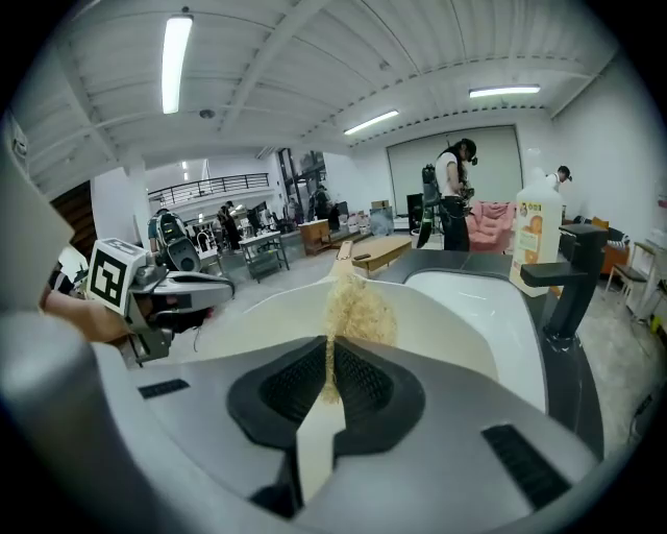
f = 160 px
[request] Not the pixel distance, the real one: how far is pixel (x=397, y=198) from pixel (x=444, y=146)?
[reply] 1.94 m.
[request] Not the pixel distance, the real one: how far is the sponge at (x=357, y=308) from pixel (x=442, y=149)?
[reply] 4.94 m.
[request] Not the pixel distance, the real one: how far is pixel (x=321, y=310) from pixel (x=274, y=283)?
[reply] 2.56 m.
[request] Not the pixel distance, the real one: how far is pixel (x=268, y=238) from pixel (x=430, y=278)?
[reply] 2.81 m.
